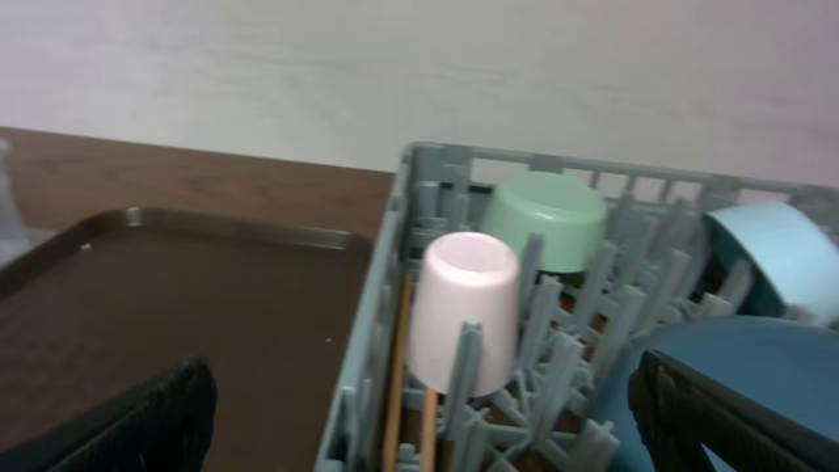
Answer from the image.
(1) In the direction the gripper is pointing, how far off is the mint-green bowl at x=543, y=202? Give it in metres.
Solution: 0.26 metres
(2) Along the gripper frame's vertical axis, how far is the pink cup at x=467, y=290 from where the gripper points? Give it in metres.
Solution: down by 0.06 metres
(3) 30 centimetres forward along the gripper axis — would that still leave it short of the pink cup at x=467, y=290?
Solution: no
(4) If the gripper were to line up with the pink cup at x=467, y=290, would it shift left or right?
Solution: right
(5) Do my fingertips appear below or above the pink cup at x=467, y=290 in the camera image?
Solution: below
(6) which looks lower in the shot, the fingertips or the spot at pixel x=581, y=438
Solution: the spot at pixel x=581, y=438
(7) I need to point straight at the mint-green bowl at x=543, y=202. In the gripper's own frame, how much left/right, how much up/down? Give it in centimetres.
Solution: right by 10 centimetres, then down by 5 centimetres
